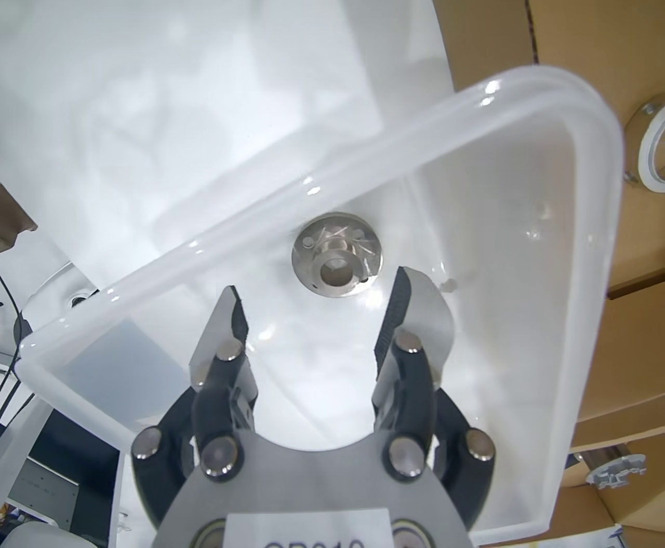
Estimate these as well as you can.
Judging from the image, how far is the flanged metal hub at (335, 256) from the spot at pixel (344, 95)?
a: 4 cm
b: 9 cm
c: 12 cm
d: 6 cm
b
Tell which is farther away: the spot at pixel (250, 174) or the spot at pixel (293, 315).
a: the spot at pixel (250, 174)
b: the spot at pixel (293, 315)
b
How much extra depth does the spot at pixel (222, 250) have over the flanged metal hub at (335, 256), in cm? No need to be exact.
3 cm
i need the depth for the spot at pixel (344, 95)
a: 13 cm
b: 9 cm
a
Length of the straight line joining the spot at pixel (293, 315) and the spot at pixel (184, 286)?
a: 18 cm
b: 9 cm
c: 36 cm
b
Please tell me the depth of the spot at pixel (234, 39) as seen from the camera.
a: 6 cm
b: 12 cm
b
